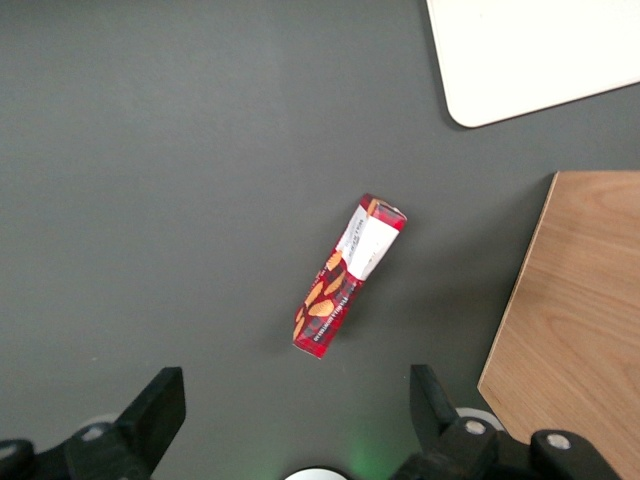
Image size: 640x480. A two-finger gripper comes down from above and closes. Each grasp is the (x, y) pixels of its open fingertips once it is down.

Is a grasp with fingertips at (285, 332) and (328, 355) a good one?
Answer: No

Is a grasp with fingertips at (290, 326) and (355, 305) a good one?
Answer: Yes

